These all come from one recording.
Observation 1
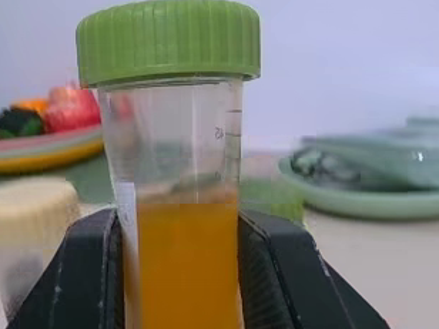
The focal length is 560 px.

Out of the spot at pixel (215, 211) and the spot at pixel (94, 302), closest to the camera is the spot at pixel (94, 302).
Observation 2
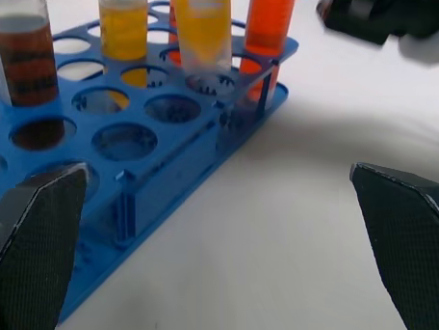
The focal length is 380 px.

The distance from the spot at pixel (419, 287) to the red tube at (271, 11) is 0.19 m.
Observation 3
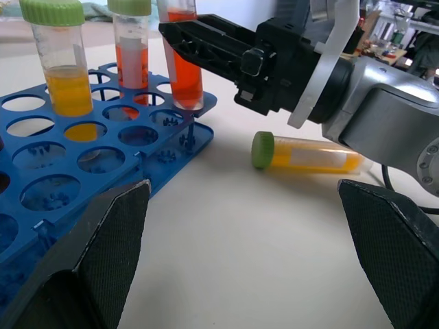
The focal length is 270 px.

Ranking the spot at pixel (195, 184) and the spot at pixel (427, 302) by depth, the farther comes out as the spot at pixel (195, 184).
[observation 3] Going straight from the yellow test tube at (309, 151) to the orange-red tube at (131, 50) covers 0.18 m.
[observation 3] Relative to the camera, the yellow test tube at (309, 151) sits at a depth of 0.25 m.
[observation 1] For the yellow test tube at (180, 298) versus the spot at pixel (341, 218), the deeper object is the spot at pixel (341, 218).
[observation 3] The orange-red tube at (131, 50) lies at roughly 0.23 m from the camera.
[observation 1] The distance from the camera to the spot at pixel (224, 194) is 0.09 m.
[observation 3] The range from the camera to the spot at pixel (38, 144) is 0.17 m.
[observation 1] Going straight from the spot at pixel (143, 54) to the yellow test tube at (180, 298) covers 0.04 m.
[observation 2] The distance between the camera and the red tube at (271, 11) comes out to 0.23 m.
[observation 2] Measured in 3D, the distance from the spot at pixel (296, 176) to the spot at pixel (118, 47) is 0.13 m.
